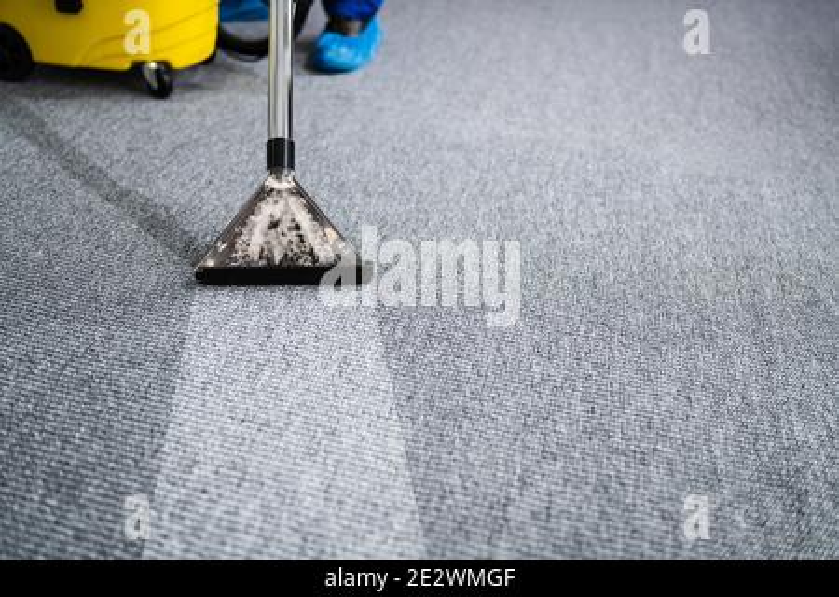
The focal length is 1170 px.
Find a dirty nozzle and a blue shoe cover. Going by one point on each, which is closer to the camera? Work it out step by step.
Dirty nozzle: pixel (278, 241), depth ≈ 164.2 cm
Blue shoe cover: pixel (347, 49), depth ≈ 237.9 cm
Comparison: 164.2 < 237.9
Answer: dirty nozzle
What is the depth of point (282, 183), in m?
1.66
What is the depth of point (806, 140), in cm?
218.8
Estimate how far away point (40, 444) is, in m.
1.41
